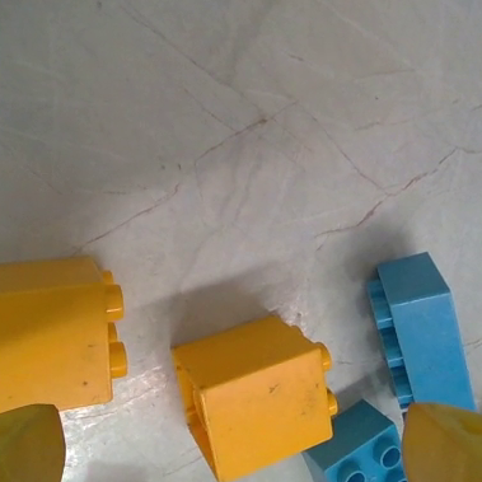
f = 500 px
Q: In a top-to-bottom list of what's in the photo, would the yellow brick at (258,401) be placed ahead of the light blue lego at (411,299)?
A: no
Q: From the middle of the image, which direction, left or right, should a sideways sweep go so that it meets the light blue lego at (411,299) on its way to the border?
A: right
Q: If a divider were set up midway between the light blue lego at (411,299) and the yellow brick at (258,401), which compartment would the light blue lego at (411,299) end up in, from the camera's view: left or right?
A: right
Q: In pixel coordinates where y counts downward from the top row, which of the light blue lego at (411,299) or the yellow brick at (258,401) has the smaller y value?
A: the light blue lego
